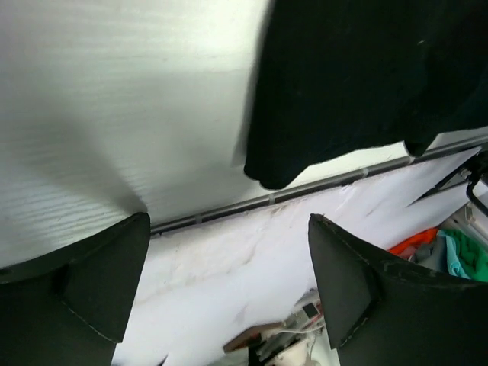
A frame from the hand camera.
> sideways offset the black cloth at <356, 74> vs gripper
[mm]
58mm right
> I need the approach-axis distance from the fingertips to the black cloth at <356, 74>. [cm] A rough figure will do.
Roughly 4cm
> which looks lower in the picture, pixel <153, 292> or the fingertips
Pixel <153, 292>
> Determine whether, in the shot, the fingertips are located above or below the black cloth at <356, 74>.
Below
